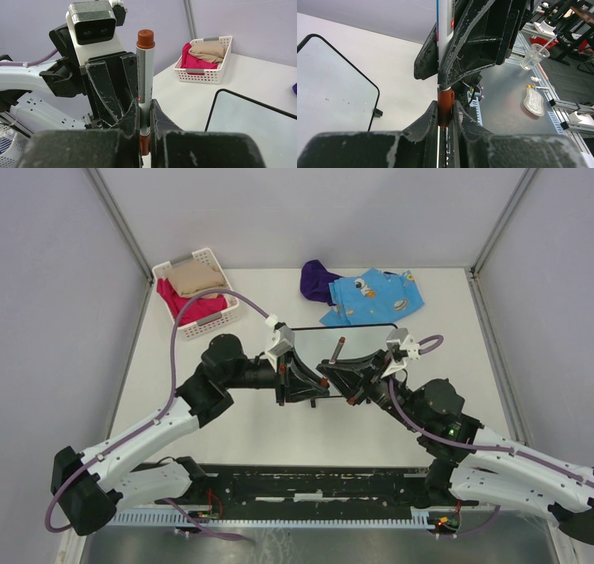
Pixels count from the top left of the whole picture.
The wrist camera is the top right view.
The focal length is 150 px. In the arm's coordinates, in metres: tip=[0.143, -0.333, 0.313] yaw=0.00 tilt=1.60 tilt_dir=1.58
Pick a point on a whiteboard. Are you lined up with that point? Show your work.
Whiteboard: at (332, 87)
Where the gripper would land, going straight down: (445, 103)
Error right in the picture ≈ -0.194 m
Error up in the picture ≈ 0.110 m
Picture right, in the arm's axes = (cos(yaw), sin(yaw)) = (cos(0.00), sin(0.00)) = (1.000, 0.000)
Picture up, in the arm's axes = (-sin(yaw), cos(yaw)) = (0.000, 1.000)
Move = error right * picture right + error up * picture up = -0.194 * (1.000, 0.000) + 0.110 * (0.000, 1.000) = (-0.194, 0.110) m
Goal = tip + move = (0.143, -0.333) + (-0.194, 0.110) = (-0.051, -0.223) m
Distance to move = sqrt((-0.194)^2 + 0.110^2) = 0.223 m
Lined up (within 0.02 m)? 0.223 >= 0.02, so no
